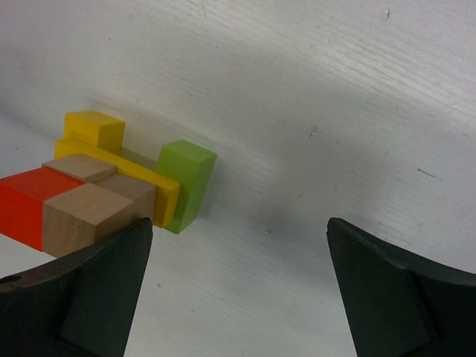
Query: Is the tool tip closer to the yellow block at <98, 129> or the green block at <186, 163>?
Result: green block
Query: By how much, and which way, is the red-orange block at <24, 191> off to the side of the gripper in centimetres? Number only. Use signs: + is right.
Result: -8.6
